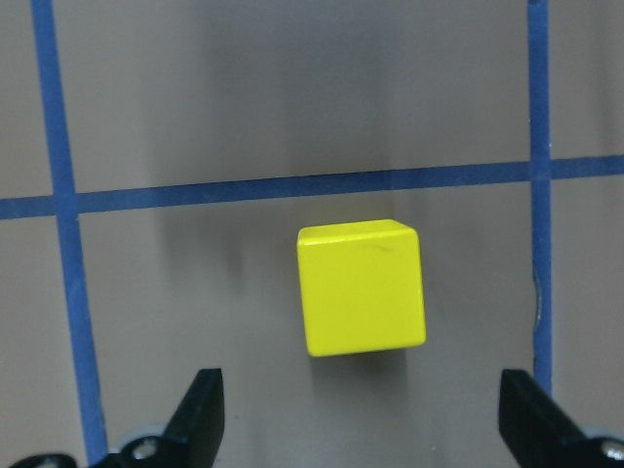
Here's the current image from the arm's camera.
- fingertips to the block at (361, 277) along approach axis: 0.031 m.
